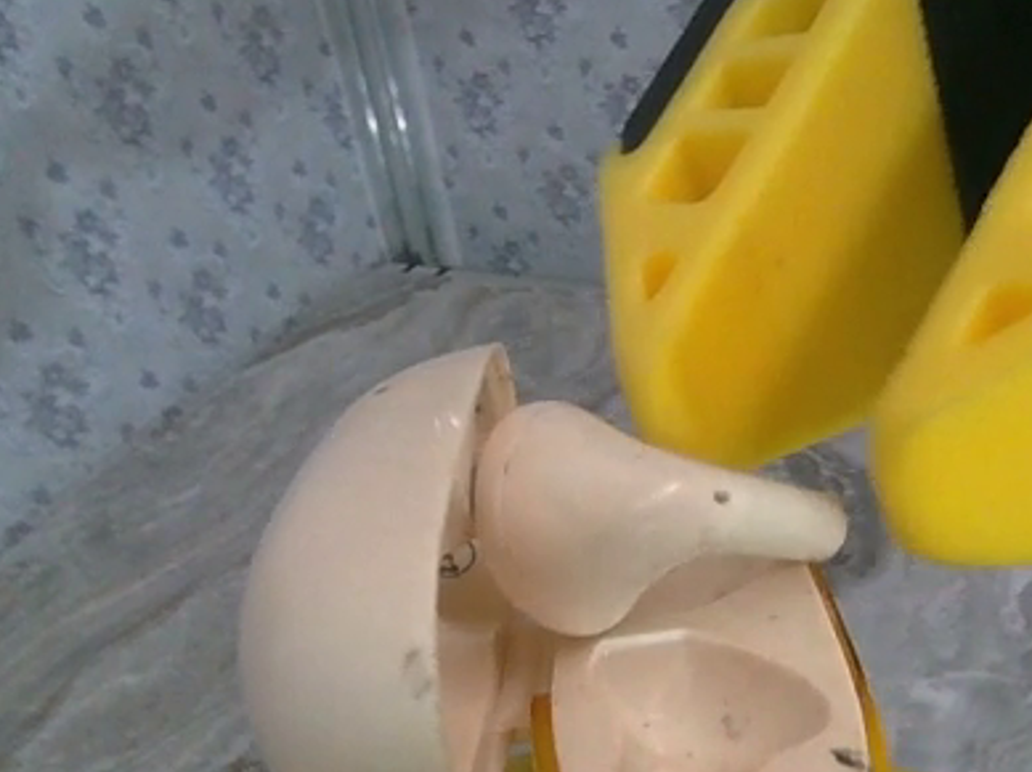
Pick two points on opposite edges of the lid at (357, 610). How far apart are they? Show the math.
Actual size ≈ 1.7 cm
Edge pixels: (243, 614), (505, 605)
Size in pixels = √((505 - 243)² + (614 - 605)²) = 262 px
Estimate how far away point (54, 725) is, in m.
0.42
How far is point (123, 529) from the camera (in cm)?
51.9
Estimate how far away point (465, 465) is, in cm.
7.0
